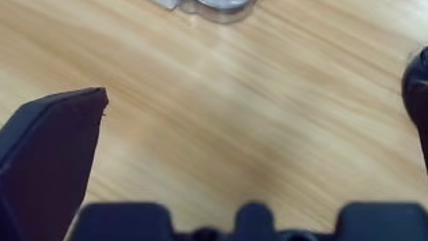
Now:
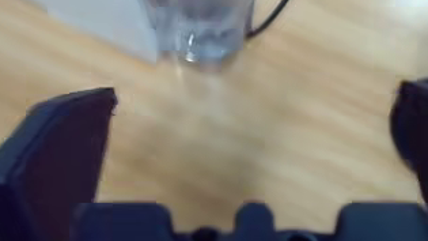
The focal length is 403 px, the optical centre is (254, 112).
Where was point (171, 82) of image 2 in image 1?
[185, 28]
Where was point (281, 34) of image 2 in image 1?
out of view
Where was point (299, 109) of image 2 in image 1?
[311, 66]
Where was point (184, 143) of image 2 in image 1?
[193, 89]
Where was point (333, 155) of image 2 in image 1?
[342, 112]
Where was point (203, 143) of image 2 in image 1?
[212, 91]
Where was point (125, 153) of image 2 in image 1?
[135, 94]
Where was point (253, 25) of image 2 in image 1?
out of view
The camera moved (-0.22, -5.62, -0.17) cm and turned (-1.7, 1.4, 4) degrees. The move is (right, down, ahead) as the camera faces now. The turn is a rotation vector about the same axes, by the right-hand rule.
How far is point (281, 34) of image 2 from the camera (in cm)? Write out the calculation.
In image 1: out of view, so can't triangulate
Depth by eye ≈ 41.2 cm
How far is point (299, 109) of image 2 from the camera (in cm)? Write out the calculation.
In image 1: (311, 66)
Lens distortion: small
With the camera's turn undone = (311, 66) rotated by (1.7, -1.4, -4) degrees = (297, 50)
Disparity in y = 50 − 109 = -59 px
Pixels from centre = 50 − 112 = -62 px
Depth = (focal length × move down − pixels from centre × move ahead) / disparity = (403 × (-5.62) − (-62) × (-0.17)) / (-59) = (-2264.86 − 10.54) / (-59) = -2275.4 / (-59) = 38.6 cm
